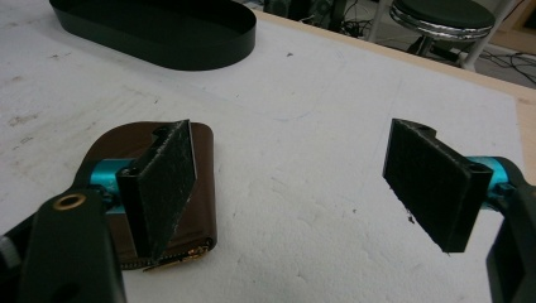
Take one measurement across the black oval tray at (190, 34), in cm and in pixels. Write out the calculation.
Real size ≈ 22.9 cm
Opposite edges: (79, 35), (254, 35)
Size in the image = 254 - 79 = 175 px
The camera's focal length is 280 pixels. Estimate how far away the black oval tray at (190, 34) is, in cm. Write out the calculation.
Distance from the camera = focal length × real size / size in the image = 280 × 22.9 / 175 = 36.6 cm
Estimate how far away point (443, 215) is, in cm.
8.2
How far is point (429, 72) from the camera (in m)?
0.35
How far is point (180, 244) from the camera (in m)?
0.15
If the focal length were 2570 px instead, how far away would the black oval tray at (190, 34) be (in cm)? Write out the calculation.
Distance from the camera = focal length × real size / size in the image = 2570 × 22.9 / 175 = 336.3 cm
